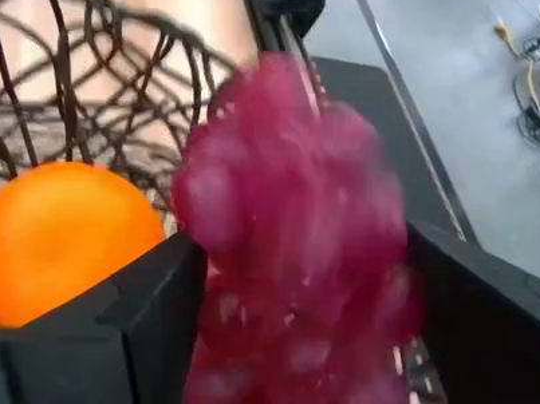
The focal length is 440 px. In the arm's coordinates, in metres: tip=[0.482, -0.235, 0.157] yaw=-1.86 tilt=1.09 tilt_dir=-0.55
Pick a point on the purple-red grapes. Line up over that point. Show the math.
Purple-red grapes: at (288, 217)
Spot straight below the gripper: (301, 239)
Gap right in the picture ≈ -0.015 m
Gap up in the picture ≈ -0.006 m (as if seen from straight overhead; perspective puts the point's pixel above the landing spot)
Picture right, in the arm's axes = (cos(yaw), sin(yaw)) = (cos(-1.86), sin(-1.86)) = (-0.285, -0.958)
Picture up, in the arm's axes = (-sin(yaw), cos(yaw)) = (0.958, -0.285)
Move = gap right × picture right + gap up × picture up = -0.015 × (-0.285, -0.958) + (-0.006) × (0.958, -0.285) = (-0.001, 0.016) m
Goal = tip + move = (0.482, -0.235) + (-0.001, 0.016) = (0.481, -0.219) m
Distance to move = √((-0.001)² + 0.016²) = 0.016 m
Lined up already (within 0.02 m)? 0.016 < 0.02, so yes
